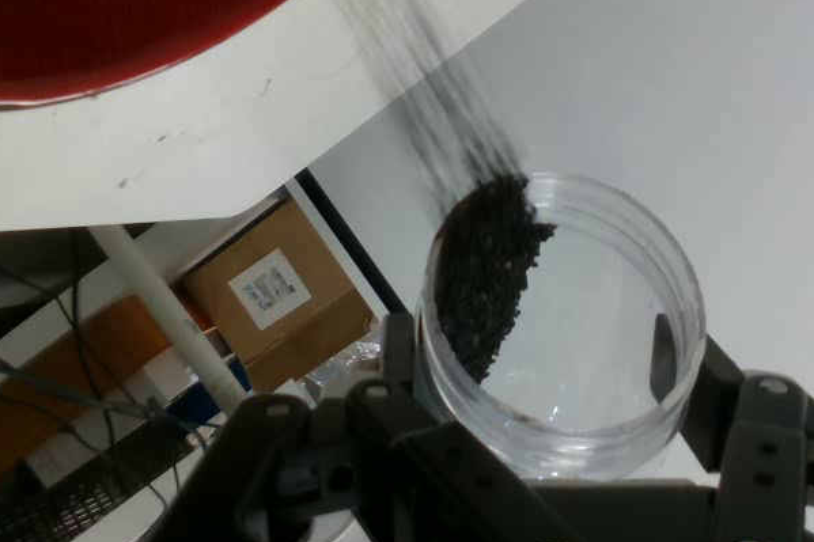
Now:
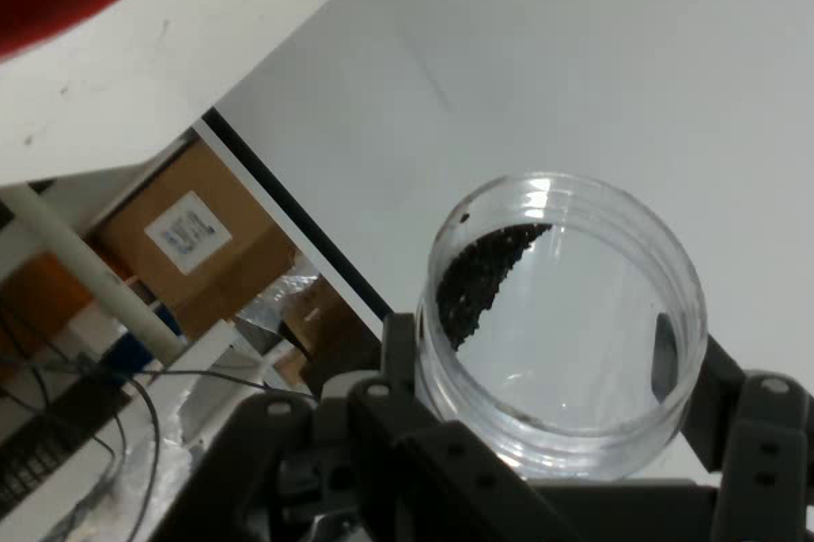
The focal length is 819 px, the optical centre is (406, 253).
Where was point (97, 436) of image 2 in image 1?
[152, 484]
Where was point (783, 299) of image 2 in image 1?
out of view
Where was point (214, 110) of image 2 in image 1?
[308, 173]
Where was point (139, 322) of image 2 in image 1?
[210, 372]
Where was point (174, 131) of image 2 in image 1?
[266, 187]
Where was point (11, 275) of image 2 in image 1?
[96, 314]
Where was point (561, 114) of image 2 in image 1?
[658, 207]
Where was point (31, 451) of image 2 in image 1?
[90, 491]
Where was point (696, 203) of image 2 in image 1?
[797, 312]
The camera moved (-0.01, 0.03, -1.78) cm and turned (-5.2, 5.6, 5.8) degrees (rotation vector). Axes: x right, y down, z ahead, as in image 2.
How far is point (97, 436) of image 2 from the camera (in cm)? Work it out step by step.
Same point in image 1: (152, 484)
Lens distortion: small
Without the rotation = (152, 484) rotated by (5.2, -5.6, -5.8) degrees = (90, 441)
Shift in x = 90 - 97 = -7 px, too small to triangulate
Estimated depth ~ 80.6 cm
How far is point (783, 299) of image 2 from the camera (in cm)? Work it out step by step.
Same point in image 1: out of view, so can't triangulate
Estimated depth ~ 102.0 cm
